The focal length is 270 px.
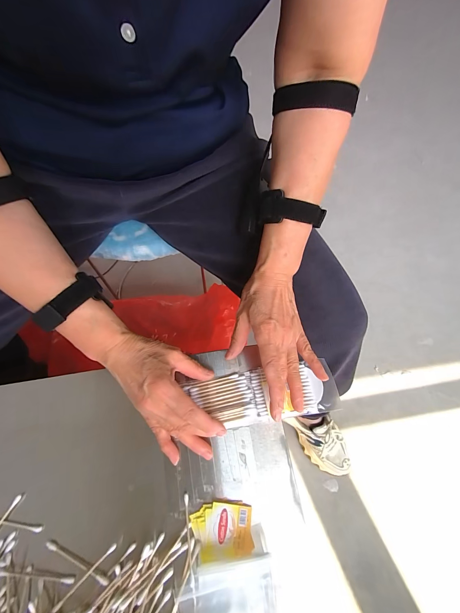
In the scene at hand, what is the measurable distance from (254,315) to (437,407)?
31.73 inches

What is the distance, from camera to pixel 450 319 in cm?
92.2

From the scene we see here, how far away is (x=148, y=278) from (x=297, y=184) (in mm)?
727

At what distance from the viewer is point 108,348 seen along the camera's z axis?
285 mm

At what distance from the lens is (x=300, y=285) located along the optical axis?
1.189 feet

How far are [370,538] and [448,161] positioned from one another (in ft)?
5.237

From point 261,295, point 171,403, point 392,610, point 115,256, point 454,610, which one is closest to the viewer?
point 171,403

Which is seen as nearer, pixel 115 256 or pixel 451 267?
pixel 115 256

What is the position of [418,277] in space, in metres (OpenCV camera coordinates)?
(0.717, -0.110, 1.022)

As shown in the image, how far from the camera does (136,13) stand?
165 mm

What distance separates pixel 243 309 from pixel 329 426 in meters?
0.468

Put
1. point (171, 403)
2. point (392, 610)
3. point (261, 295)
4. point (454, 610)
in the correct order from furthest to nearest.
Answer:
point (454, 610) > point (392, 610) > point (261, 295) > point (171, 403)

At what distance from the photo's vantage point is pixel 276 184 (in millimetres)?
288

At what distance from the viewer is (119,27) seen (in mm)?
170

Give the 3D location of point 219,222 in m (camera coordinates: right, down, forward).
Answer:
(-0.014, -0.116, 0.369)

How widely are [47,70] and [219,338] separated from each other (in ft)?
1.558

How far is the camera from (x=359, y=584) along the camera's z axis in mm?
608

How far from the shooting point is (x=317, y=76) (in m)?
0.240

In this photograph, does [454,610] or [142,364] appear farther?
[454,610]

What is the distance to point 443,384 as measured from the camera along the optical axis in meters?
0.837

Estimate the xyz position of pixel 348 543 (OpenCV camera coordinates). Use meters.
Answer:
(0.286, 0.573, 0.647)

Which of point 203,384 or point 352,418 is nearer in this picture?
point 203,384

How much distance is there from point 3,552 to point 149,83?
445 mm
